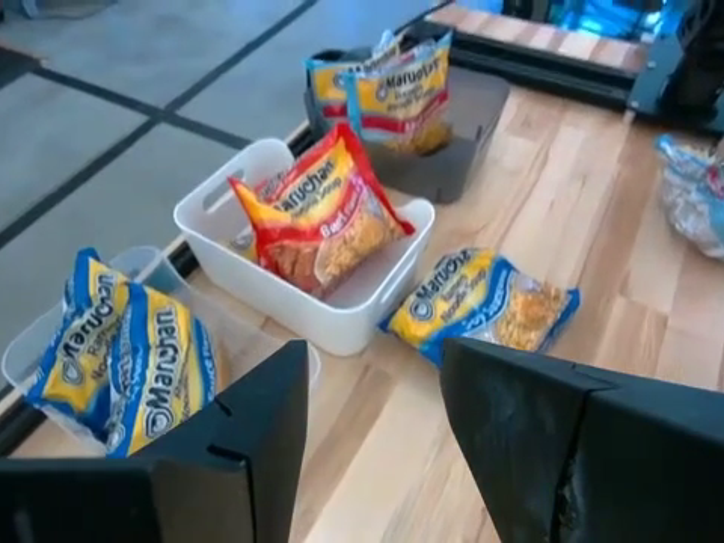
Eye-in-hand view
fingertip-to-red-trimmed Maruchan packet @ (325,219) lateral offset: Left by 13 mm
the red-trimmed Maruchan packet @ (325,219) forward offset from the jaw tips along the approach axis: 300 mm
